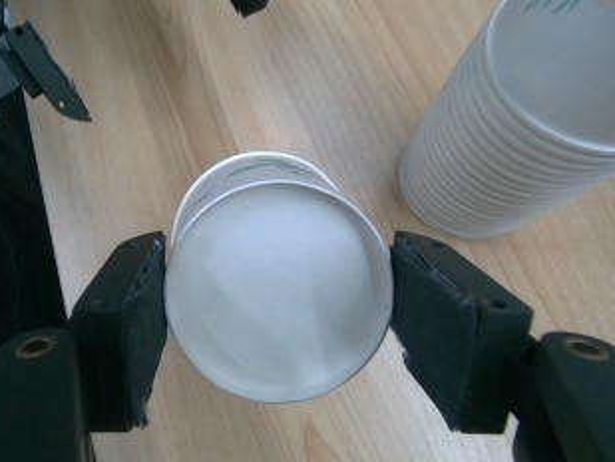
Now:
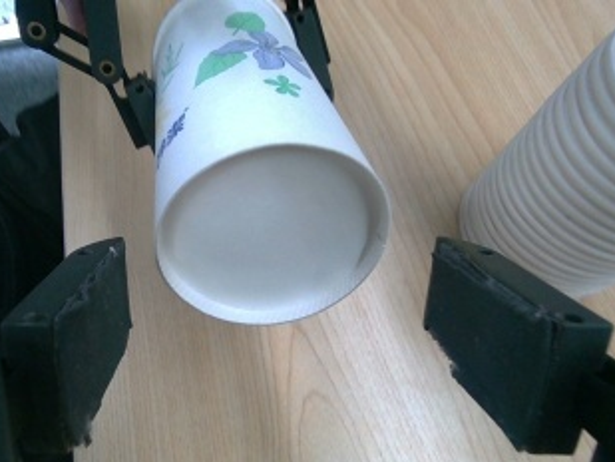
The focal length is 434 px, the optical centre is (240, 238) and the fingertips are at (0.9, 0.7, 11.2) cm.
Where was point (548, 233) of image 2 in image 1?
[460, 189]
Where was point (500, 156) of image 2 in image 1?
[424, 119]
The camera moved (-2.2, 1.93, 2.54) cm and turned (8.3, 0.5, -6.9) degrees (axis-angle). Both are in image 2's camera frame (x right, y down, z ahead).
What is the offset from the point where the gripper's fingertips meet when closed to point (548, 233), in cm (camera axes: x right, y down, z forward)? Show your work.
Match in image 1: (460, 189)
Lens distortion: small
Corrected for the turn = (460, 189) rotated by (-8.3, -0.5, 6.9) degrees = (455, 278)
Parallax in x = 455 - 548 = -93 px
Pixels from centre = 455 - 240 = 215 px
Depth = (focal length * move right - pixels from centre * move ahead) / parallax = (434 * (-2.2) - 215 * 2.54) / (-93) = (-954.8 - 546.1) / (-93) = -1500.9 / (-93) = 16.1 cm
Right of the camera ~ 11.6 cm
Down from the camera ~ -0.2 cm
From the fingertips = (right, down, depth) - fingertips = (11.6, -0.2, 16.1) - (0.9, 0.7, 11.2) = (10.7, -0.9, 4.9) cm
Would the fingertips close on that exact spot? no
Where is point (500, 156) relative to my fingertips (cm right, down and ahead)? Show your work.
Match in image 1: (424, 119)
Lens distortion: small
Corrected for the turn = (424, 119) rotated by (-8.3, -0.5, 6.9) degrees = (424, 206)
Parallax in x = 424 - 500 = -76 px
Pixels from centre = 424 - 240 = 184 px
Depth = (focal length * move right - pixels from centre * move ahead) / parallax = (434 * (-2.2) - 184 * 2.54) / (-76) = (-954.8 - 467.36) / (-76) = -1422.16 / (-76) = 18.7 cm
Right of the camera = (x - centre x) * depth / focal length = (500 - 240) * 18.7 / 434 = 11.2 cm
Down from the camera = (y - centre y) * depth / focal length = (156 - 238) * 18.7 / 434 = -3.5 cm
From the fingertips = (right, down, depth) - fingertips = (11.2, -3.5, 18.7) - (0.9, 0.7, 11.2) = (10.3, -4.2, 7.5) cm
Would the fingertips close on that exact spot? no
